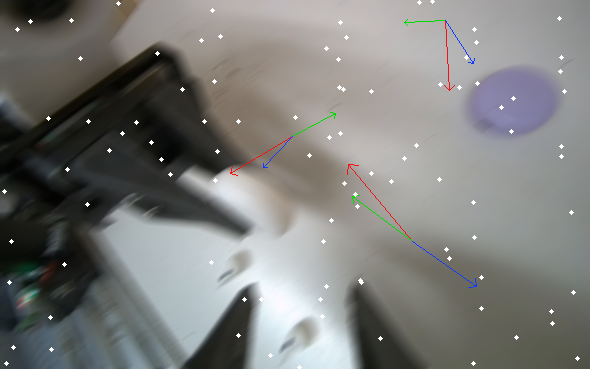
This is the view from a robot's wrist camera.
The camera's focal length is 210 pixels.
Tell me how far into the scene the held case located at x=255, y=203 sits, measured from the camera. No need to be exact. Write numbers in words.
Ninety-nine millimetres.
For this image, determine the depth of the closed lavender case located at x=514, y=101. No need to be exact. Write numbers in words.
One hundred fifty-one millimetres.
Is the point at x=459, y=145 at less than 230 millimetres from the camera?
Yes.
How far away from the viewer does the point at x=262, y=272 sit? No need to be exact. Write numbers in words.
One hundred eighty-seven millimetres.
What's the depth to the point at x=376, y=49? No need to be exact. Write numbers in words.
Two hundred sixteen millimetres.
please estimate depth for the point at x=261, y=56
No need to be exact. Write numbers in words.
Two hundred sixty-seven millimetres.
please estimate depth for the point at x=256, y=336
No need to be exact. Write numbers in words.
One hundred seventy-three millimetres.
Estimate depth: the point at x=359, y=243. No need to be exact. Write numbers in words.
One hundred sixty-nine millimetres.
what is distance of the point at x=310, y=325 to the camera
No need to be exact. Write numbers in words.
One hundred sixty-three millimetres.
